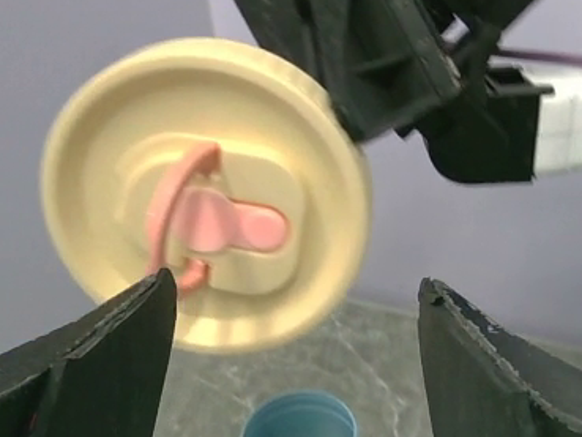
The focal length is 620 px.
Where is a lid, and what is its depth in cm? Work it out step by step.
Pixel: (204, 161)
Endpoints: (63, 110), (357, 272)
Apparent span = √((357 − 63)² + (272 − 110)²) = 336 px
Real span ≈ 11.2 cm
Depth = focal length × real span ÷ apparent span = 620 × 11.2 ÷ 336 = 20.7 cm
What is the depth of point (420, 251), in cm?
94.8
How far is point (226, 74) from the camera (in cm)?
19.3
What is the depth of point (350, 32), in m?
0.245
